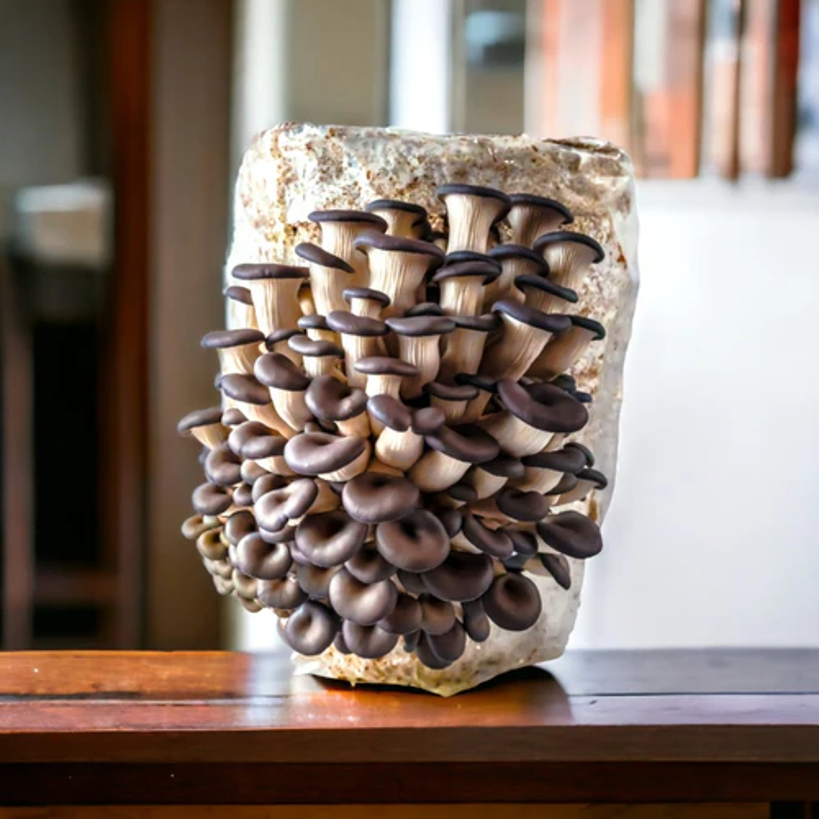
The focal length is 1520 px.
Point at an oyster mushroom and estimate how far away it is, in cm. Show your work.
Location: (533, 416)
Opposite edges: (482, 426), (583, 407)
Span in pixels = √((583 − 482)² + (426 − 407)²) = 103 px
Physical span ≈ 5.0 cm
Depth = focal length × physical span ÷ span in pixels = 1520 × 5.0 ÷ 103 = 73.8 cm
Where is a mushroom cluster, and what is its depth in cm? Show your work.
Location: (402, 426)
Opposite edges: (316, 652), (493, 190)
Span in pixels = √((493 − 316)² + (652 − 190)²) = 495 px
Physical span ≈ 24.6 cm
Depth = focal length × physical span ÷ span in pixels = 1520 × 24.6 ÷ 495 = 75.5 cm
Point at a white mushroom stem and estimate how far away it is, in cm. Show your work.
Location: (515, 434)
Opposite edges: (479, 421), (546, 446)
Span in pixels = √((546 − 479)² + (446 − 421)²) = 72 px
Physical span ≈ 3.5 cm
Depth = focal length × physical span ÷ span in pixels = 1520 × 3.5 ÷ 72 = 73.9 cm
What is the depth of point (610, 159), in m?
0.847
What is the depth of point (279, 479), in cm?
77.3
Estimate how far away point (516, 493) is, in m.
0.764
